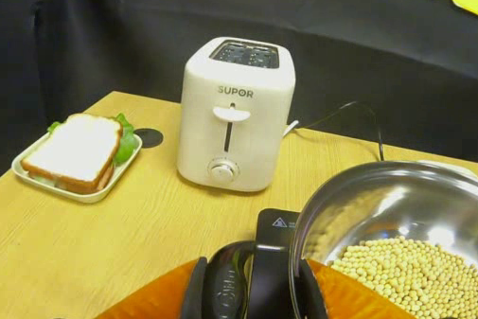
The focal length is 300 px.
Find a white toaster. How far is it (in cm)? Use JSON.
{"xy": [238, 87], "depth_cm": 28.5}
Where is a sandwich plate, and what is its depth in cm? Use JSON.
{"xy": [44, 185], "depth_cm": 25.9}
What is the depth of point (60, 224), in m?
0.24
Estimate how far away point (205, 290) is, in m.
0.11
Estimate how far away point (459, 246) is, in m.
0.22
